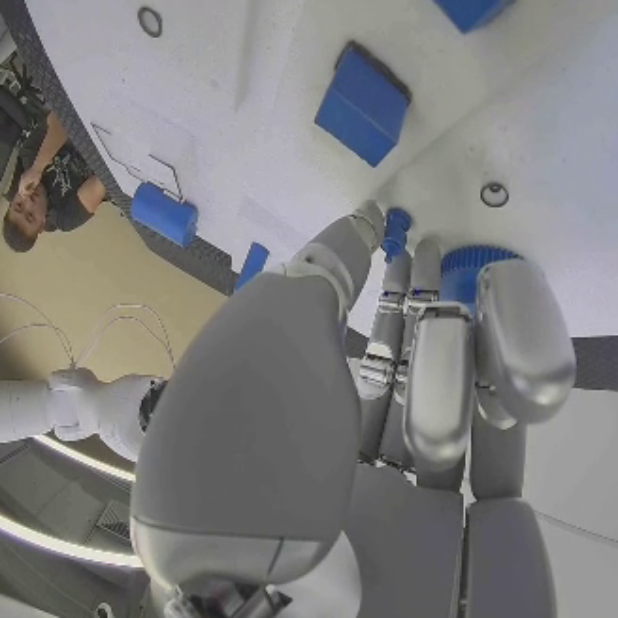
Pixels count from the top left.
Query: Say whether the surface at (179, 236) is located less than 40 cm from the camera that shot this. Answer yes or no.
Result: Yes.
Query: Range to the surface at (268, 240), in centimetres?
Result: Approximately 19.1 cm.
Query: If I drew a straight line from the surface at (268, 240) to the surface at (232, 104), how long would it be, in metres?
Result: That's roughly 0.100 m.
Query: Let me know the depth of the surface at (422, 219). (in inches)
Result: Roughly 4.4 in.
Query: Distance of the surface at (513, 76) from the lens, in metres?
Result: 0.041 m or so.
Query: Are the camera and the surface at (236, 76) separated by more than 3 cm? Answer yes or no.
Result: Yes.
